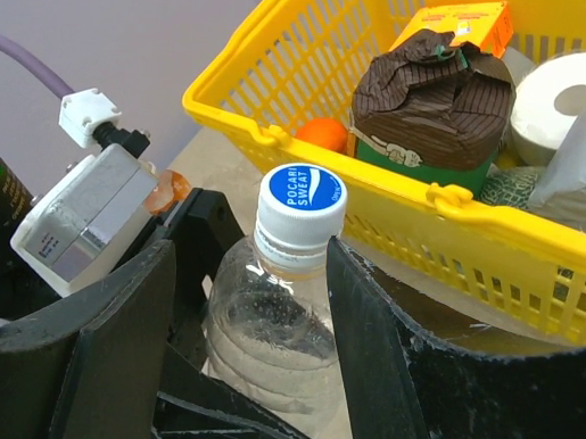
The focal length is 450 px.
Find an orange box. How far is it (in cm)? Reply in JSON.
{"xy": [485, 25], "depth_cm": 45.3}
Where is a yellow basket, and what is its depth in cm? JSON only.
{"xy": [290, 68], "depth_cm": 53.1}
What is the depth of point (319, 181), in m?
0.15
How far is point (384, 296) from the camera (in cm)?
9.3
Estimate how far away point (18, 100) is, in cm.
65.0
